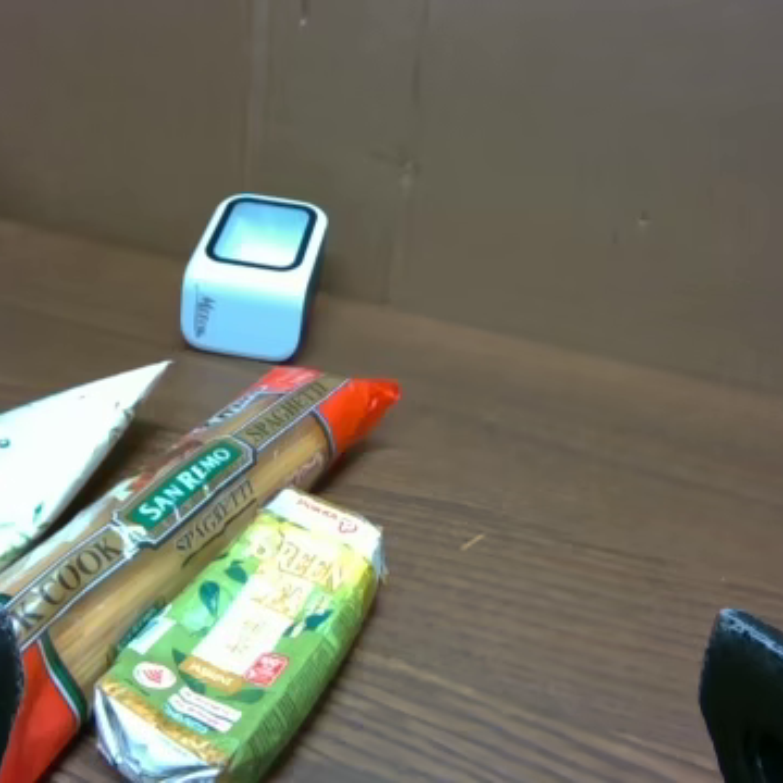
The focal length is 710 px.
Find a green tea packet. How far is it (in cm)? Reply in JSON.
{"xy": [216, 681], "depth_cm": 24.7}
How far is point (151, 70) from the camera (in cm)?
62.1
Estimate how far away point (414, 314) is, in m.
0.629
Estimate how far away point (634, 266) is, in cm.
55.9
